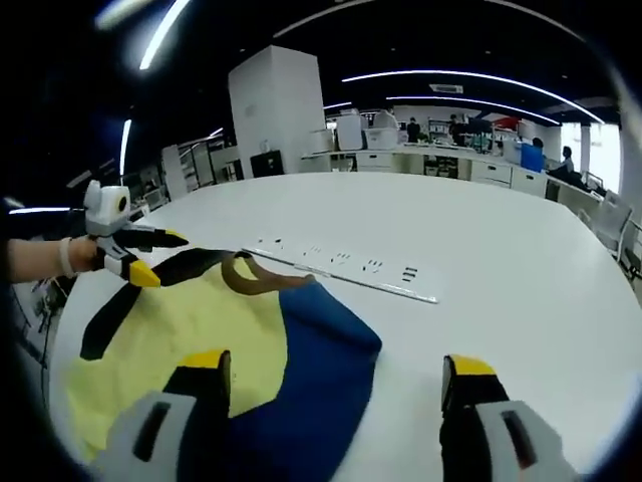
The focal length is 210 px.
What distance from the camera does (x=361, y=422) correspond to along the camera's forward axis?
0.100m

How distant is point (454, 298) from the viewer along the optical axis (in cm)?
17.7

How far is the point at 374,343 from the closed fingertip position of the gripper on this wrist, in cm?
2.4

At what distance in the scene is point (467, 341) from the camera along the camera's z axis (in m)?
0.134

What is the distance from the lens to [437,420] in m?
0.090

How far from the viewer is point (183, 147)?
436.2cm

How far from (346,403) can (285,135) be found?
270.3cm

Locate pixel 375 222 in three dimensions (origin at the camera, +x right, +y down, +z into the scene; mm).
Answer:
(72, -57, 350)

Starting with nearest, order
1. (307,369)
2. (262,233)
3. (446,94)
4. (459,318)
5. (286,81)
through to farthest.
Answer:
(307,369), (459,318), (262,233), (286,81), (446,94)

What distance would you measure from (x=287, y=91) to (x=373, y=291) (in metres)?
2.854

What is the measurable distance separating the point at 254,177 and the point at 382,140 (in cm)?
165.2

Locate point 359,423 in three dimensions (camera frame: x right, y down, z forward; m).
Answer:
(0.016, 0.102, 0.100)

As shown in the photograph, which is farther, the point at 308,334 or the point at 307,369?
the point at 308,334

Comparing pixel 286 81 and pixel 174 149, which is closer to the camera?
pixel 286 81

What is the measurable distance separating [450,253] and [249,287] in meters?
0.245

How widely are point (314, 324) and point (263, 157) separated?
259.9cm

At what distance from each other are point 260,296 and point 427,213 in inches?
12.66

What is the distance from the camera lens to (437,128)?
4383 millimetres

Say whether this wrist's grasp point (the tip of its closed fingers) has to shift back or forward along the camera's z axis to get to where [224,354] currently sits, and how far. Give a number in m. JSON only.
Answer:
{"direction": "back", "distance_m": 0.040}

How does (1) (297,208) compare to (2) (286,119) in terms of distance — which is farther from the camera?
(2) (286,119)

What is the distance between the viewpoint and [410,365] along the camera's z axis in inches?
5.14

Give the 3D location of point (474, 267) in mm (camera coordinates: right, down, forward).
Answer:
(168, 14, 211)

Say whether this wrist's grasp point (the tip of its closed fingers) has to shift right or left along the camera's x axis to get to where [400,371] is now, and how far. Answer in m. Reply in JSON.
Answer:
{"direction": "right", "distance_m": 0.036}

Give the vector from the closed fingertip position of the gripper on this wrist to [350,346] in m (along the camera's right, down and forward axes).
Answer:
(0.002, 0.011, 0.017)

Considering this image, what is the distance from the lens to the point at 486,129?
3.291 metres

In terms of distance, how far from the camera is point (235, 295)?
0.208 meters

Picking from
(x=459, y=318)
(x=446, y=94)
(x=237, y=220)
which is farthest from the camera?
(x=446, y=94)
